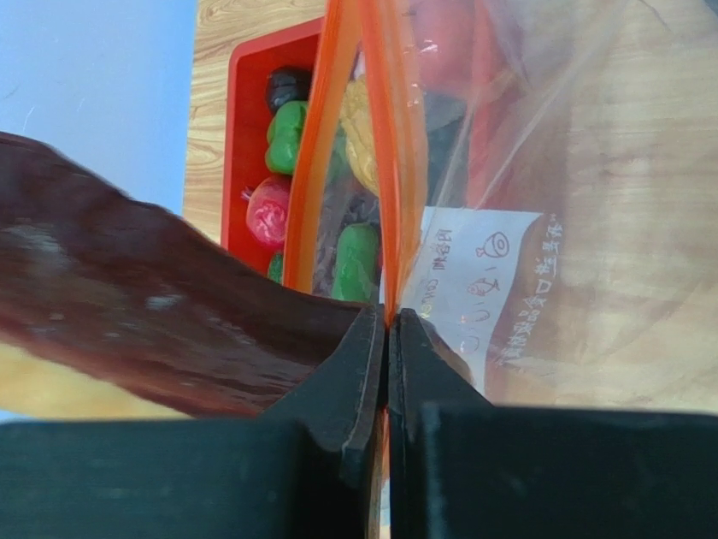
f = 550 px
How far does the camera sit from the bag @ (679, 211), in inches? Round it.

Approximately 13 inches.

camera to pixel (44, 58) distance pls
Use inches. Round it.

Around 26 inches.

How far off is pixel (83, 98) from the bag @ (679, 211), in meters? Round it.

They're about 0.68 meters apart.

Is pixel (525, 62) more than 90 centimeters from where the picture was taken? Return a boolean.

False

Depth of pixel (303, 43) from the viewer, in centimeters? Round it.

48 centimeters from the camera.

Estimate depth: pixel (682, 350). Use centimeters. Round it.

34 centimeters from the camera.

